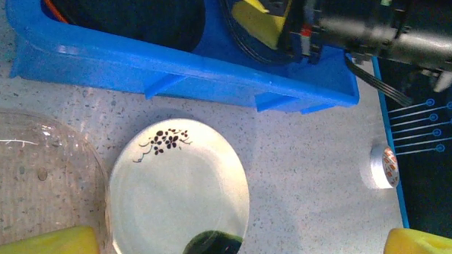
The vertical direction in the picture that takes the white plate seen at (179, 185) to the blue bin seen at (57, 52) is up.
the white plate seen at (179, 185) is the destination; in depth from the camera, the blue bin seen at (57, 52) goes farther
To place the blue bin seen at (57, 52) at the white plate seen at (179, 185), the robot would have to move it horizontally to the right in the image.
